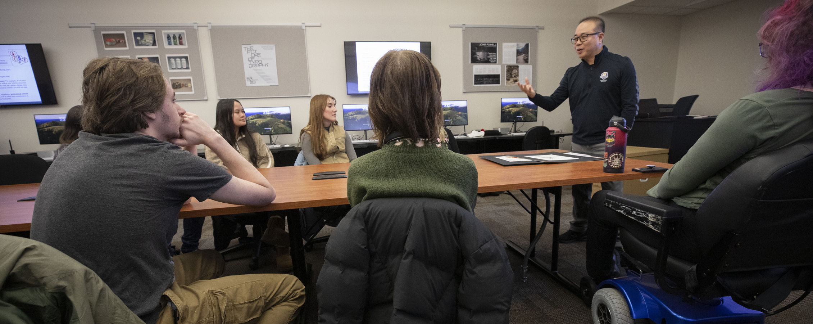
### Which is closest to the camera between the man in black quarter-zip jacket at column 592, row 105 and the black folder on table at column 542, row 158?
the black folder on table

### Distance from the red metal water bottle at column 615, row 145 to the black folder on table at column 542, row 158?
0.49 metres

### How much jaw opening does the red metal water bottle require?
0.11 metres

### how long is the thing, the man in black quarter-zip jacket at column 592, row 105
1.56 metres

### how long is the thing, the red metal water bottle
0.27 metres

